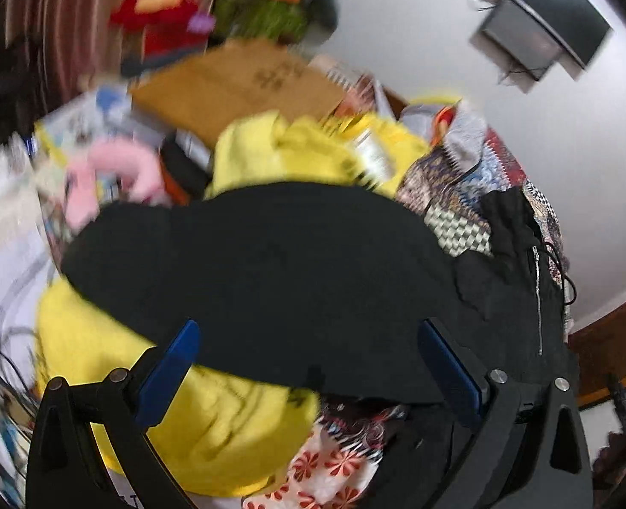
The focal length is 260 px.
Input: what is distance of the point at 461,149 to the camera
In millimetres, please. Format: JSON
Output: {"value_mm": 465}
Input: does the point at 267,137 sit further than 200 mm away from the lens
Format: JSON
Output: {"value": true}
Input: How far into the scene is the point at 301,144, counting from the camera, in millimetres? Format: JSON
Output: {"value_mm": 289}
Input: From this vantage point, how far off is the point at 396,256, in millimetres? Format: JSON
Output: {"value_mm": 249}
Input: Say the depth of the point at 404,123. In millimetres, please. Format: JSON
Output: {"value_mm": 475}
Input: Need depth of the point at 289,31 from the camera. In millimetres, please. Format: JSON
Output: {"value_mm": 1011}
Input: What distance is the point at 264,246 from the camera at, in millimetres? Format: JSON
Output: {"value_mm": 215}
